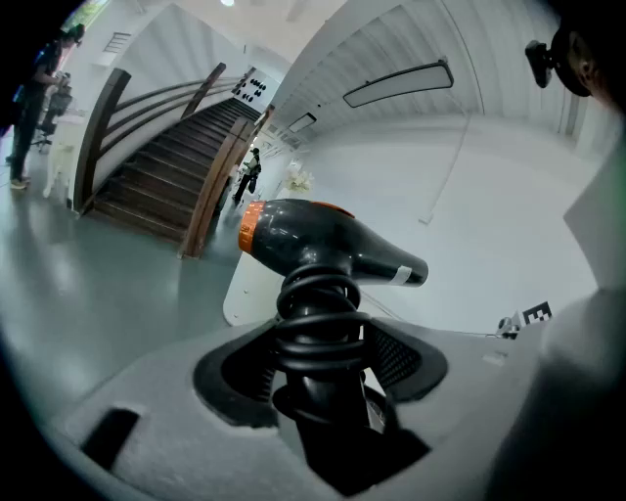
From this vantage point, how far off is the hair dryer at (323, 240)? In feet, please. Digits only.

0.4

Distance of point (248, 147) from the lens? In feet, please. Digits only.

8.2

So which is further, point (185, 185) or point (407, 186)?

point (185, 185)

Work out how far point (209, 283) is from the camera's viewpoint. In feet, please. Digits only.

3.5

Point (220, 128) — depth? In feet, please. Digits only.

5.5

